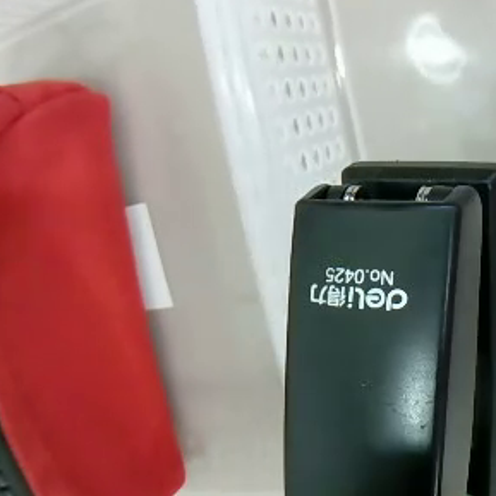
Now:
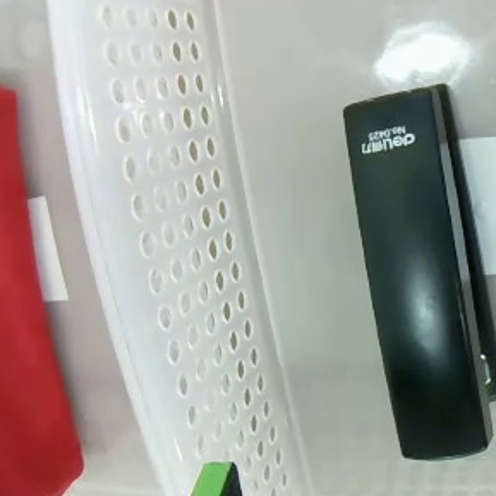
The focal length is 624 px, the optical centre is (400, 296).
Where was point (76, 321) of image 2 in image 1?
[182, 328]
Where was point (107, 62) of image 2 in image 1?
[261, 62]
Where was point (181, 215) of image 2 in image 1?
hidden
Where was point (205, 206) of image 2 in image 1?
hidden
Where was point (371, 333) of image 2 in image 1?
hidden
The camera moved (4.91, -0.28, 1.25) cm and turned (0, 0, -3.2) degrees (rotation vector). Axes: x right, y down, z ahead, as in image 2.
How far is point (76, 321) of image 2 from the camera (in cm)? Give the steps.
In image 1: (182, 328)
Lens distortion: too large to triangulate
Estimated depth ≈ 27.0 cm
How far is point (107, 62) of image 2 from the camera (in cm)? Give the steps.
In image 1: (261, 62)
Lens distortion: too large to triangulate
Estimated depth ≈ 16.1 cm
